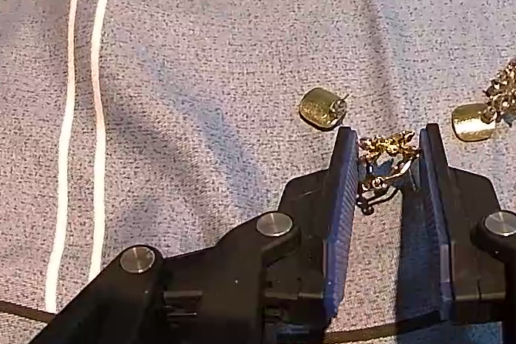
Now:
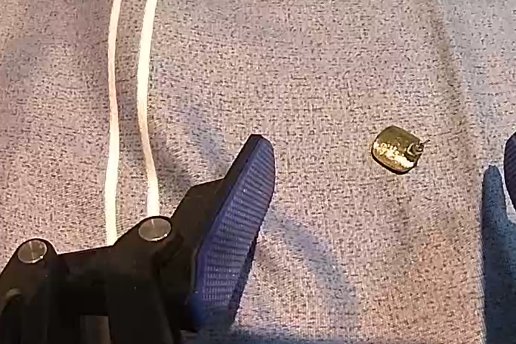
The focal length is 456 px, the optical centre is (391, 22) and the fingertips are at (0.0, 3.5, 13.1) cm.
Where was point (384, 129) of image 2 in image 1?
[311, 90]
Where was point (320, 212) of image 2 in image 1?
[250, 163]
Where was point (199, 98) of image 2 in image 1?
[145, 56]
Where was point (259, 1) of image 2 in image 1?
out of view
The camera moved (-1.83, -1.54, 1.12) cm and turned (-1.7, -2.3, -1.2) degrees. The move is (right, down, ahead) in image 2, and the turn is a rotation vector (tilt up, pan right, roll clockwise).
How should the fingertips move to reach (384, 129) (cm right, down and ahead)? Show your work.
In image 1: (311, 90)
Lens distortion: small
Without the rotation = (311, 90) rotated by (1.7, 2.3, 1.2) degrees = (329, 74)
Disparity in x = 329 − 384 = -55 px
Pixels from centre = 329 − 391 = -62 px
Depth = (focal length × move right − pixels from centre × move ahead) / disparity = (456 × (-1.83) − (-62) × 1.12) / (-55) = (-834.48 − (-69.44)) / (-55) = -765.04 / (-55) = 13.9 cm
Right of the camera = (x − centre x) × depth / focal length = (384 − 391) × 13.9 / 456 = -0.2 cm
Down from the camera = (y − centre y) × depth / focal length = (129 − 22) × 13.9 / 456 = 3.3 cm
Offset = (right, down, depth) − fingertips = (-0.2, 3.3, 13.9) − (0.0, 3.5, 13.1) = (-0.2, -0.2, 0.8) cm
Between the fingers? maybe
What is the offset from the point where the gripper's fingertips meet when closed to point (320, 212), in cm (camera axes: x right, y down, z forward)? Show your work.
In image 1: (250, 163)
Lens distortion: significant, but it mostly cancels in the depth
Without the rotation = (250, 163) rotated by (1.7, 2.3, 1.2) degrees = (268, 144)
Disparity in y = 144 − 212 = -68 px
Pixels from centre = 144 − 22 = 122 px
Depth = (focal length × move down − pixels from centre × move ahead) / disparity = (456 × (-1.54) − 122 × 1.12) / (-68) = (-702.24 − 136.64) / (-68) = -838.88 / (-68) = 12.3 cm
Right of the camera ≈ -2.0 cm
Down from the camera ≈ 5.5 cm
Offset = (right, down, depth) − fingertips = (-2.0, 5.5, 12.3) − (0.0, 3.5, 13.1) = (-2.0, 2.0, -0.8) cm
Between the fingers? maybe
